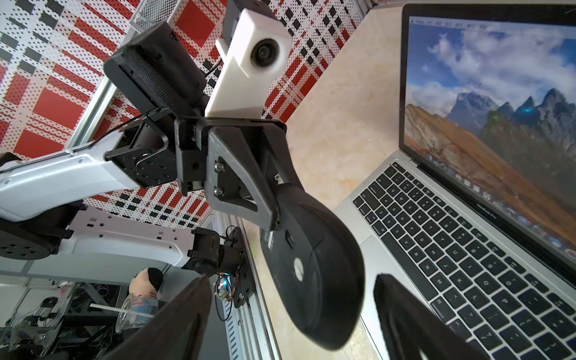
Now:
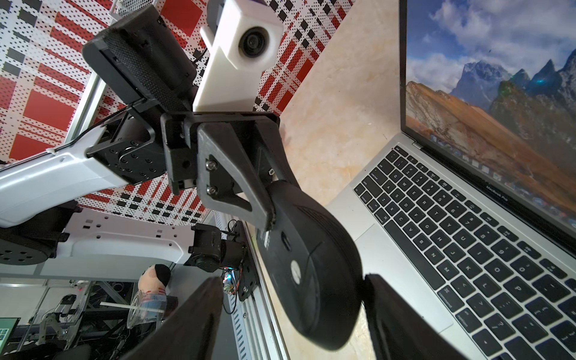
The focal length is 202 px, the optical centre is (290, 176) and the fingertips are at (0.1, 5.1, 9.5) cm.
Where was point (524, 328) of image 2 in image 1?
[510, 339]
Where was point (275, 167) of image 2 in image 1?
[281, 171]
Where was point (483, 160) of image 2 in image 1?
[474, 180]
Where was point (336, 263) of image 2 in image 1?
[339, 258]
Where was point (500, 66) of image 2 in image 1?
[489, 98]
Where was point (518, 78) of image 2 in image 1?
[504, 109]
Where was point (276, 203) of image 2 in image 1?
[280, 204]
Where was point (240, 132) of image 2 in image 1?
[249, 137]
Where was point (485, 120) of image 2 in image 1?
[476, 144]
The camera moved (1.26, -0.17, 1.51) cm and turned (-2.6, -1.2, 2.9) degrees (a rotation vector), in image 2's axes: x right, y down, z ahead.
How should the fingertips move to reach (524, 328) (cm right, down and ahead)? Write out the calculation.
Same point in image 1: (510, 339)
Lens distortion: small, but non-square pixels can throw off triangulation
Depth: about 18.9 cm
Right of the camera: about 22.0 cm
Down from the camera: about 13.3 cm
Offset = (right, down, depth) - fingertips = (22.0, 13.3, 18.9) - (0.1, 5.1, 9.5) = (21.9, 8.2, 9.4) cm
Between the fingers? no
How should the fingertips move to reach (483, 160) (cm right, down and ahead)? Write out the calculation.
Same point in image 1: (474, 180)
Lens distortion: small
Corrected for the turn = (474, 180) rotated by (2.6, 1.2, -2.9) degrees = (482, 161)
Shift in x = 482 - 483 = -1 px, too small to triangulate
Depth: about 22.8 cm
Right of the camera: about 21.9 cm
Down from the camera: about -1.7 cm
Offset = (right, down, depth) - fingertips = (21.9, -1.7, 22.8) - (0.1, 5.1, 9.5) = (21.8, -6.8, 13.3) cm
Between the fingers? no
